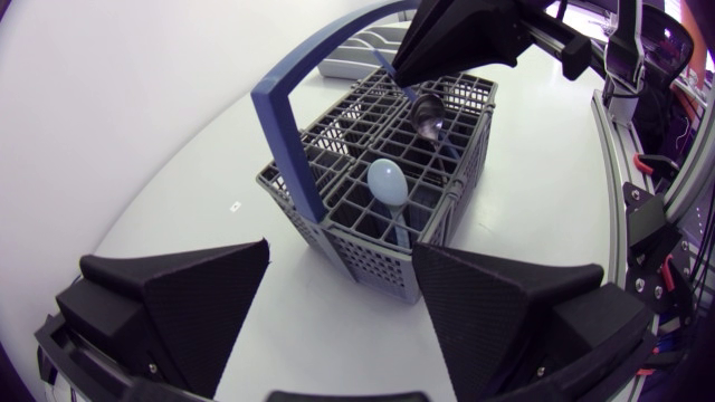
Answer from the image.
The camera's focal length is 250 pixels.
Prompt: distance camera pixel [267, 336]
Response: 22.2 cm

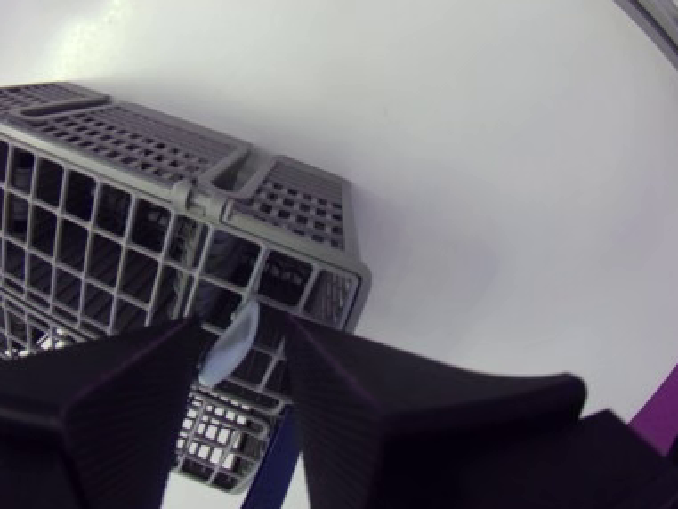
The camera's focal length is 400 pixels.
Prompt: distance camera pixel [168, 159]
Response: 14.1 cm

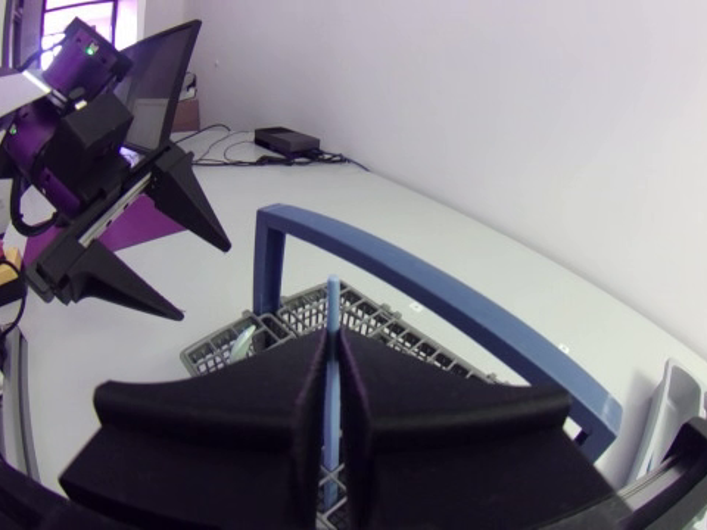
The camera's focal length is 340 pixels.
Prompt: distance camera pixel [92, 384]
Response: 26.2 cm

